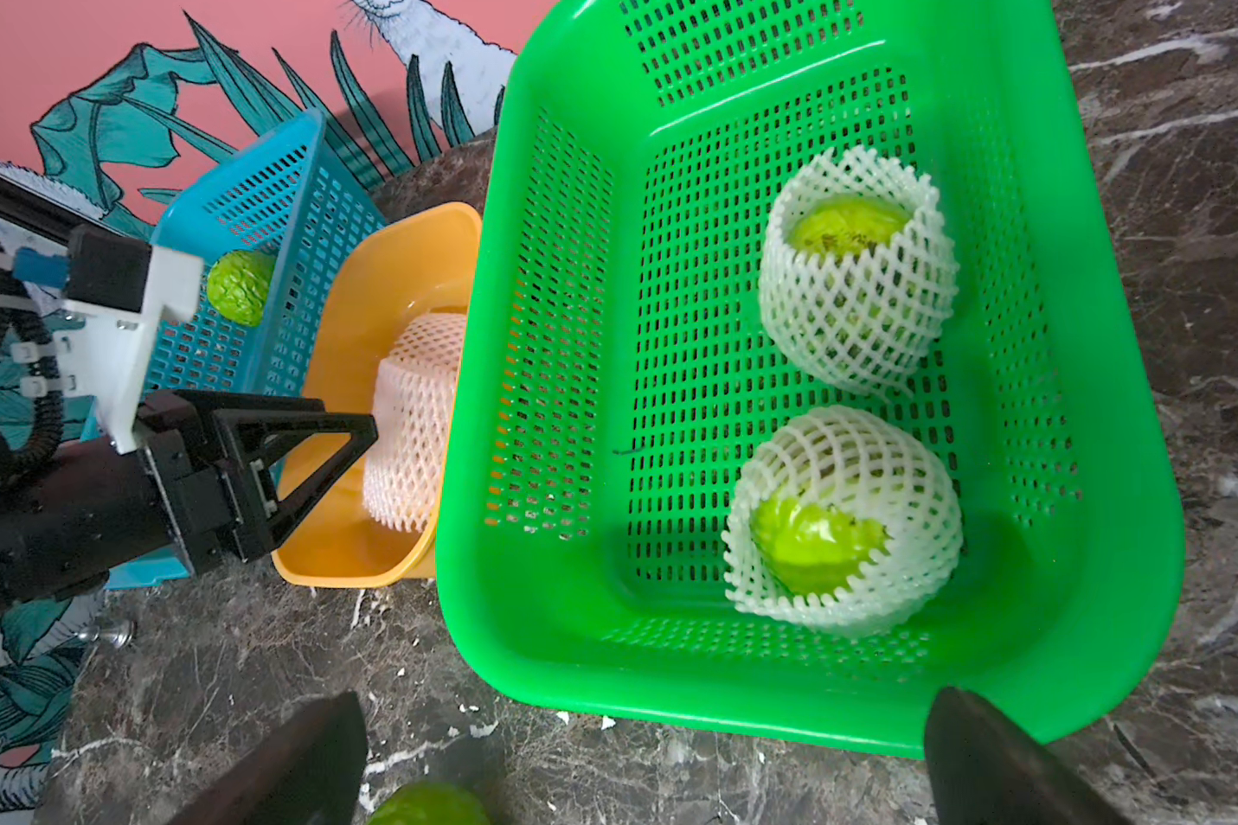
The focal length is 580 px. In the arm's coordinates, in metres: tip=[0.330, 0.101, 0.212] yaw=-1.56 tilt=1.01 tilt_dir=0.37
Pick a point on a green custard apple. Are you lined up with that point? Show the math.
Green custard apple: at (812, 542)
Spot straight below the gripper: (798, 717)
Gap right in the image ≈ 0.010 m
Gap up in the image ≈ 0.048 m
Image right, in the arm's axes = (cos(yaw), sin(yaw)) = (cos(-1.56), sin(-1.56)) = (0.011, -1.000)
Image up, in the arm's axes = (-sin(yaw), cos(yaw)) = (1.000, 0.011)
Move = gap right × image right + gap up × image up = 0.010 × (0.011, -1.000) + 0.048 × (1.000, 0.011) = (0.048, -0.009) m
New position = tip + move = (0.330, 0.101) + (0.048, -0.009) = (0.378, 0.092) m
Distance to move = √(0.048² + (-0.009)²) = 0.049 m
Lined up (within 0.02 m)? 0.049 ≥ 0.02, so no
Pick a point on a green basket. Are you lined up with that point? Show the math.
Green basket: at (836, 12)
Spot straight below the gripper: (798, 717)
Gap right in the image ≈ 0.048 m
Gap up in the image ≈ 0.341 m
Image right, in the arm's axes = (cos(yaw), sin(yaw)) = (cos(-1.56), sin(-1.56)) = (0.011, -1.000)
Image up, in the arm's axes = (-sin(yaw), cos(yaw)) = (1.000, 0.011)
Move = gap right × image right + gap up × image up = 0.048 × (0.011, -1.000) + 0.341 × (1.000, 0.011) = (0.342, -0.044) m
New position = tip + move = (0.330, 0.101) + (0.342, -0.044) = (0.672, 0.057) m
Distance to move = √(0.342² + (-0.044)²) = 0.345 m
Lined up (within 0.02 m)? 0.345 ≥ 0.02, so no
